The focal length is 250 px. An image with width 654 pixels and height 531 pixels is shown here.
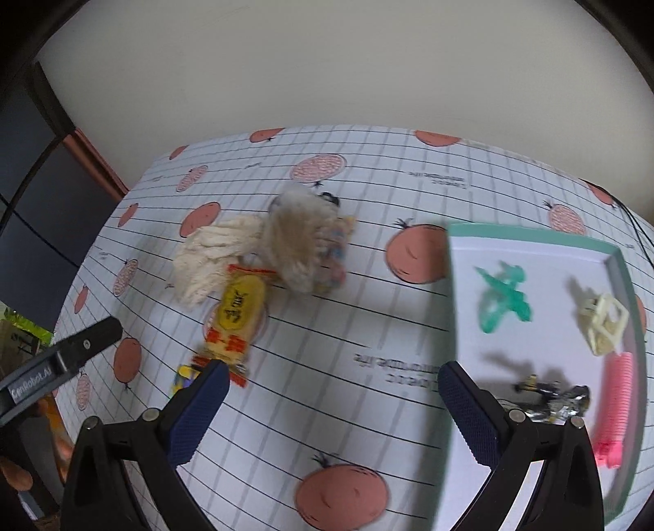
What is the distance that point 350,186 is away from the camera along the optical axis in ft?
0.892

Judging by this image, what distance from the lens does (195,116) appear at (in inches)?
17.87

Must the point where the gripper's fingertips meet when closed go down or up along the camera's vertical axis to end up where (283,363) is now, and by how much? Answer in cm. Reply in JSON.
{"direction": "down", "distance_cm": 2.5}

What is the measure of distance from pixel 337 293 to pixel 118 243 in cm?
47.1

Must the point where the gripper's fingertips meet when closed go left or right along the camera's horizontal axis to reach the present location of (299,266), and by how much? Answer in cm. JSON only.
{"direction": "left", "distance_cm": 2.6}

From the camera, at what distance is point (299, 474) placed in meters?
0.152

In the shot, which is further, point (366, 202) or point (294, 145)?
point (294, 145)

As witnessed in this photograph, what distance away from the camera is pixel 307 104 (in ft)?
1.166

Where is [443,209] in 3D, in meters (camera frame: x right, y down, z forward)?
(0.116, -0.081, 0.232)

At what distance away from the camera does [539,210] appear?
20.5 centimetres

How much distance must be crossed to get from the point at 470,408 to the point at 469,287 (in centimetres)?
13.7

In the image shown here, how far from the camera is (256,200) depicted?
29.8 cm

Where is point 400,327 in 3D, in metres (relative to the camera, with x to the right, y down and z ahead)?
(0.054, 0.031, 0.190)

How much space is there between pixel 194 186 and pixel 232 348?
0.326 m

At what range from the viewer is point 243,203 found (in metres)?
0.302

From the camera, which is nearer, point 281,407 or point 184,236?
point 281,407

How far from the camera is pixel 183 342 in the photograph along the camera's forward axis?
0.743 feet

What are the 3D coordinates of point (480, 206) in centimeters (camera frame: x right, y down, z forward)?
(15.9, -8.7, 22.4)

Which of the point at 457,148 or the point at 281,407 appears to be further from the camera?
the point at 457,148

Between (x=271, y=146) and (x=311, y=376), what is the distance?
36.0cm

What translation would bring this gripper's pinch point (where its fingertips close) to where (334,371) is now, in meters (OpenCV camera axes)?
(0.001, 0.027, 0.056)

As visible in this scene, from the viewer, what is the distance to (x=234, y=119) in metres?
0.424

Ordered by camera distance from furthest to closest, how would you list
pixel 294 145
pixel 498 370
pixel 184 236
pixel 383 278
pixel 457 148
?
pixel 294 145 > pixel 184 236 > pixel 457 148 > pixel 383 278 > pixel 498 370

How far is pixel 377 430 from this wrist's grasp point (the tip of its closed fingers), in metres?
0.079

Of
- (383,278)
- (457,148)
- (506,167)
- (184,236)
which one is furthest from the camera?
(184,236)

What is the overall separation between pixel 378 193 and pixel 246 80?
394mm

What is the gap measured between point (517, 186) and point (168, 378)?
1.491ft
